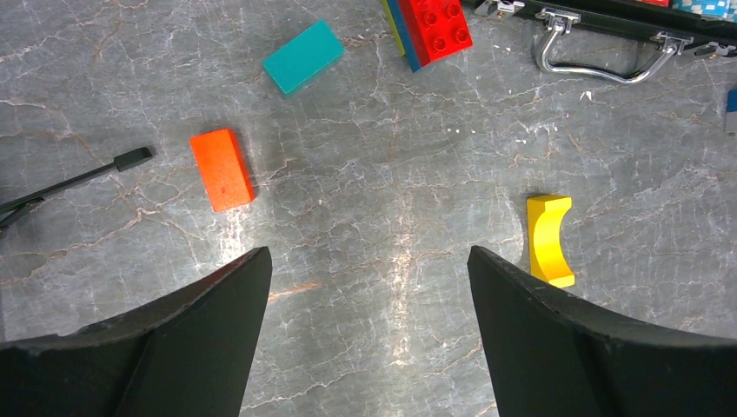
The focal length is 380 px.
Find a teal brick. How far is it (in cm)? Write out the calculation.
Pixel: (305, 56)
Opposite edges: (274, 79), (335, 36)
Apparent span = sqrt((335 - 274)^2 + (79 - 36)^2) = 75 px
True span: about 4.9 cm
Distance from the camera = focal length * true span / apparent span = 380 * 4.9 / 75 = 24.8 cm
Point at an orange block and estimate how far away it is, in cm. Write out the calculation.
Pixel: (215, 149)
Opposite edges: (210, 132), (235, 206)
Apparent span = sqrt((235 - 210)^2 + (206 - 132)^2) = 78 px
True span: about 5.0 cm
Distance from the camera = focal length * true span / apparent span = 380 * 5.0 / 78 = 24.4 cm
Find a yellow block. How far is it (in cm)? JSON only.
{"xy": [548, 208], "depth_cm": 30.1}
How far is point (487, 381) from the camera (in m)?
0.340
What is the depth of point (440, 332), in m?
0.322
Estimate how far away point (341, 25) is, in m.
0.271
